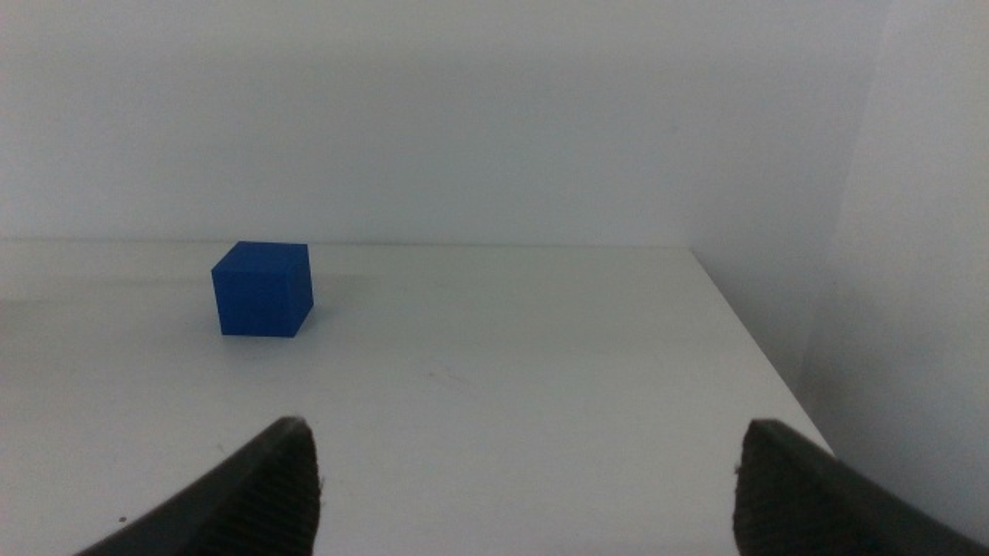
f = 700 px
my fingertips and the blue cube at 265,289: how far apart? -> 39.6 cm
